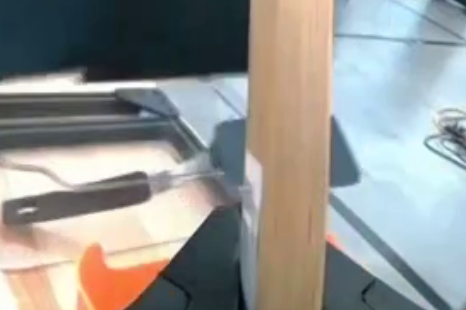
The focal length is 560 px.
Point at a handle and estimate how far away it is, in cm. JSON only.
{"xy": [57, 204], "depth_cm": 43.8}
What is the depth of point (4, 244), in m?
0.43
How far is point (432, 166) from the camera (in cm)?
286.0
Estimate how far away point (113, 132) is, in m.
0.59
